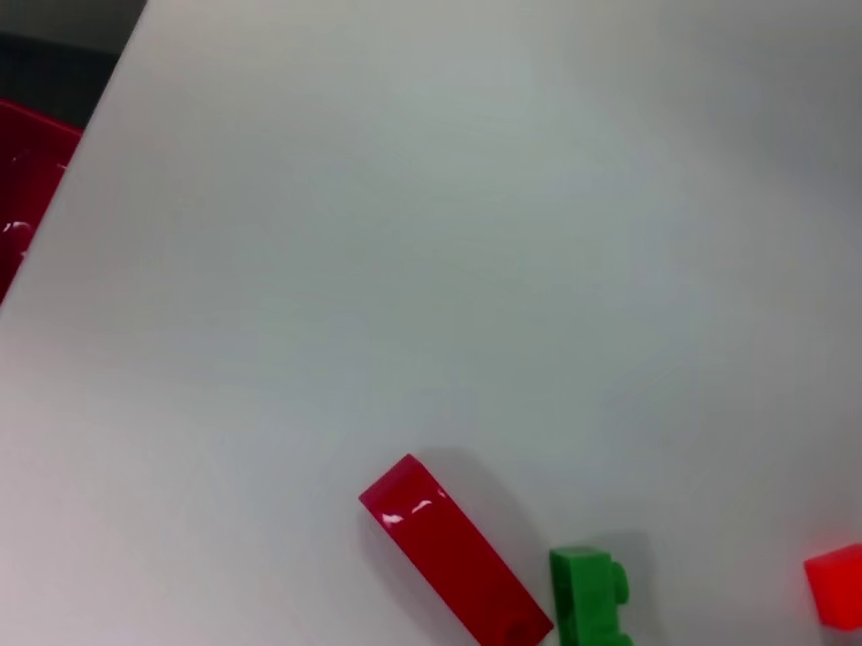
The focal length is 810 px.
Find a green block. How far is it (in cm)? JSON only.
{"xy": [589, 595], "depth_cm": 17.3}
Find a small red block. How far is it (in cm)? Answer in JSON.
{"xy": [835, 586], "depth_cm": 18.8}
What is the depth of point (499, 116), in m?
0.202
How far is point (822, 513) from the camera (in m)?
0.196
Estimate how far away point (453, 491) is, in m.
0.186
